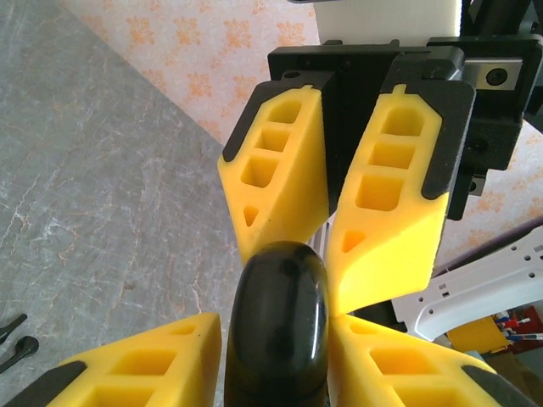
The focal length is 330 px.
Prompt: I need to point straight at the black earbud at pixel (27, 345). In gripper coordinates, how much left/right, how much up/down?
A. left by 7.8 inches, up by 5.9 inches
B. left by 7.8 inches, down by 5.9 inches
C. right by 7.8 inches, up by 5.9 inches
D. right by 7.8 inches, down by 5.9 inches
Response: B.

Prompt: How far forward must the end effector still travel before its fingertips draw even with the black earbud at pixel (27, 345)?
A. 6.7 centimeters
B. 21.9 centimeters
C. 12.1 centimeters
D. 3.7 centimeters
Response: C.

